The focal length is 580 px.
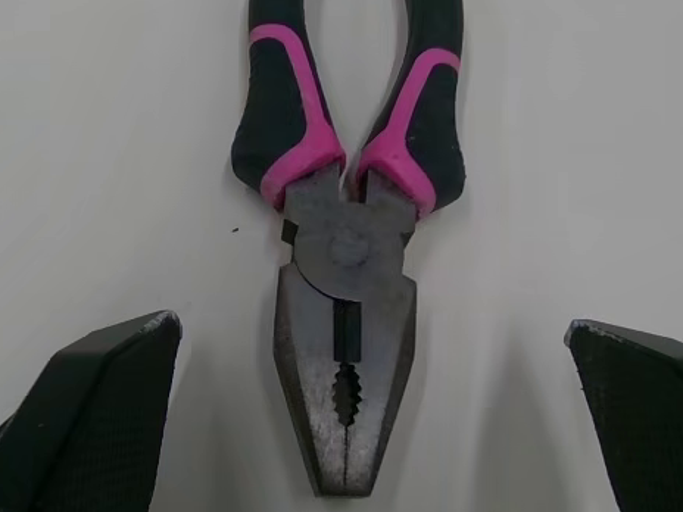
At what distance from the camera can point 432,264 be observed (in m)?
0.12

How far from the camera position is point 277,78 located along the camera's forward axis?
125 millimetres

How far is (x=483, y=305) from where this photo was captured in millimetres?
118

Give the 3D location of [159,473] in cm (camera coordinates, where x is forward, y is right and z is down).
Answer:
(9.5, -3.1, 3.7)

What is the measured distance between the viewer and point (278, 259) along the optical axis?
0.388 feet

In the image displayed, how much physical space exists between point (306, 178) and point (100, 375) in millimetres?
61

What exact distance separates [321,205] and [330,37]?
0.06 metres

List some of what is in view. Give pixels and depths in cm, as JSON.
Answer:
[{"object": "pink-handled pliers", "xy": [346, 231], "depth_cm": 10.9}]

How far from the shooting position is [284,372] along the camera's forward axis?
96 mm

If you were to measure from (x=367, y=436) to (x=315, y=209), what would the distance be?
44mm

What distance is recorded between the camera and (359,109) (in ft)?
0.46

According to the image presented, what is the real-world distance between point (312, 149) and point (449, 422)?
6.0 centimetres

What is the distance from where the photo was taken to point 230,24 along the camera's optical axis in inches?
5.83

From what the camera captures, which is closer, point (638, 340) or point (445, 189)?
point (638, 340)

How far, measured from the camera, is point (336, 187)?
0.12 m

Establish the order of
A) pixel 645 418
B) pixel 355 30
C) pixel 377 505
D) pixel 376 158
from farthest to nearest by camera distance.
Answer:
pixel 355 30 → pixel 376 158 → pixel 377 505 → pixel 645 418

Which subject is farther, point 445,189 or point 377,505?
point 445,189

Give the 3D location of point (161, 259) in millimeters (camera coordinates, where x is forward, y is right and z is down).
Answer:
(115, -36, 1)
